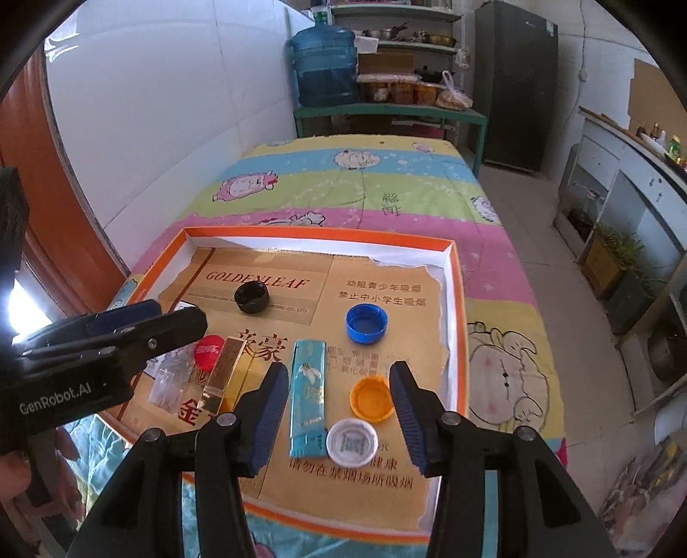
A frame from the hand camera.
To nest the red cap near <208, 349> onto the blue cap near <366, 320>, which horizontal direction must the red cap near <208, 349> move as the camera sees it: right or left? right
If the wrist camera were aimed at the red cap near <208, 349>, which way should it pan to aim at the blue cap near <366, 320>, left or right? right
